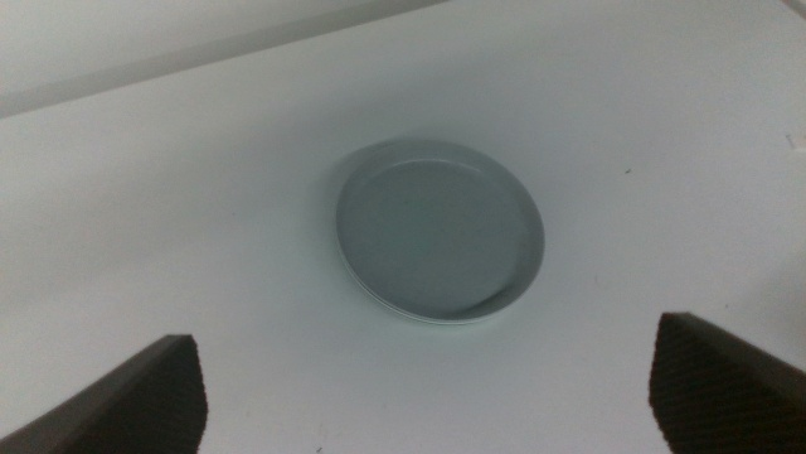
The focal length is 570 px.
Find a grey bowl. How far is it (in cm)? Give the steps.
Location: (441, 225)
Edges: (338, 231), (543, 231)
Size in the image = 543 - 338 = 205 px
Real size ~ 18.9 cm
Distance = focal length * real size / size in the image = 570 * 18.9 / 205 = 52.6 cm
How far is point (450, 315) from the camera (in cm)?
47.9
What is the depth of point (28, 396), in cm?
40.1
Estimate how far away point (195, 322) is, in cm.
44.9
